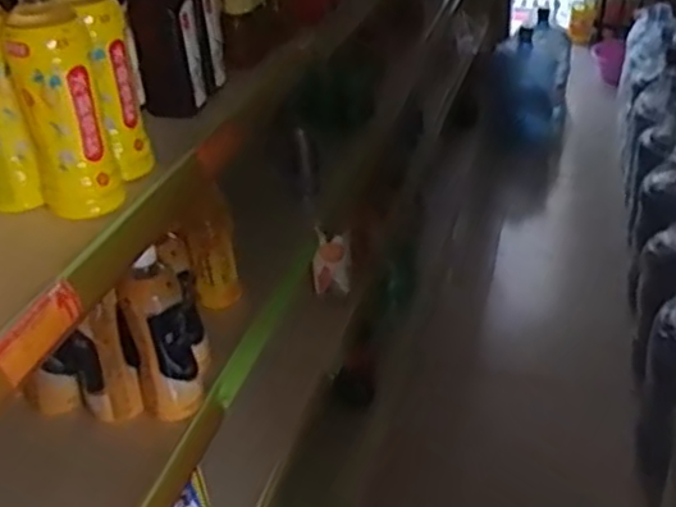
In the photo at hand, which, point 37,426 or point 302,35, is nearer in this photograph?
point 37,426

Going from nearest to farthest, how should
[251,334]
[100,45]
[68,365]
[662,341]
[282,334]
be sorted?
[100,45]
[68,365]
[251,334]
[282,334]
[662,341]

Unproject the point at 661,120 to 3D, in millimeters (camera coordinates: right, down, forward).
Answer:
(1121, -459, 2665)

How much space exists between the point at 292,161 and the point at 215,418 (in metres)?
0.50

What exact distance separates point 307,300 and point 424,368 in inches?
42.64

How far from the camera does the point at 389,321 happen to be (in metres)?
2.25

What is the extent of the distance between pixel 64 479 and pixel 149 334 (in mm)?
167

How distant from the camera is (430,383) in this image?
8.301 ft

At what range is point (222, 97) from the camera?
97.5 cm

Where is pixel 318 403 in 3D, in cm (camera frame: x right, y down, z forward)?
(-3.3, 26.6, 143.7)

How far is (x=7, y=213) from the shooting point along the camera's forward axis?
2.551 feet

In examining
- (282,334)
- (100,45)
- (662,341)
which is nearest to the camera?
(100,45)

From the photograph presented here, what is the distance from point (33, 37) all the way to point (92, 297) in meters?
0.22

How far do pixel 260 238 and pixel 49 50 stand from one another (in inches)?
28.02

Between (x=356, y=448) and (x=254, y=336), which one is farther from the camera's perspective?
(x=356, y=448)

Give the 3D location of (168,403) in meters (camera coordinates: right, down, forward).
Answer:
(-0.190, 0.170, 0.937)

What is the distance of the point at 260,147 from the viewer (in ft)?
4.20

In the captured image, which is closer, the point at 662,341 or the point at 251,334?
the point at 251,334

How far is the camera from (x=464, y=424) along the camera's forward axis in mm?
2487

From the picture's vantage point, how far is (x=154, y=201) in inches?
30.81

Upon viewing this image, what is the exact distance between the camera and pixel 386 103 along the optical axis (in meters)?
1.74

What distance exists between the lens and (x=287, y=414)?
139.3cm

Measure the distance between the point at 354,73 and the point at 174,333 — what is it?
79.2 centimetres
